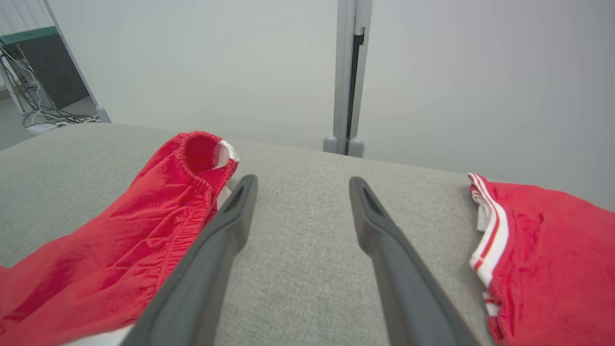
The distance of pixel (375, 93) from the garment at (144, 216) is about 512 mm.
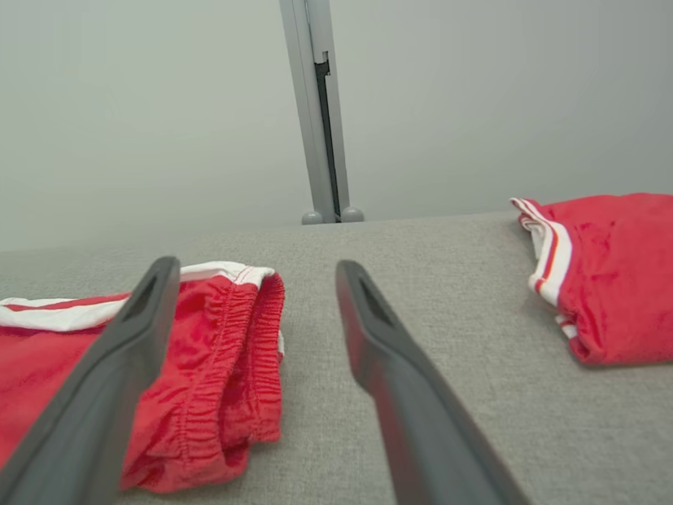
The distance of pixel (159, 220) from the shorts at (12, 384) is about 574 mm.
